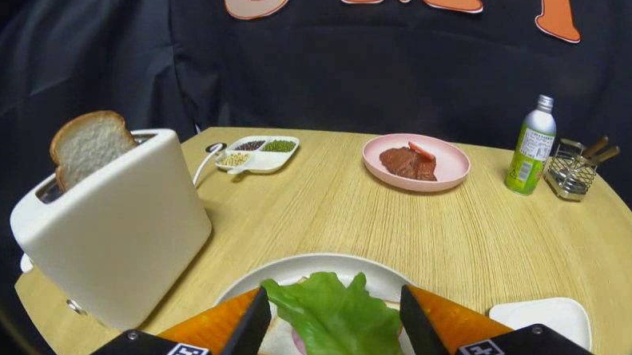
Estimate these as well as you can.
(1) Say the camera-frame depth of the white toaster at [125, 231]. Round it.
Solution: Roughly 18 cm
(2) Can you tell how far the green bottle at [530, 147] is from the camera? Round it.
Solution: Roughly 32 cm
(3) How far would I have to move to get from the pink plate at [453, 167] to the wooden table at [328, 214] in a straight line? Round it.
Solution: Roughly 28 cm
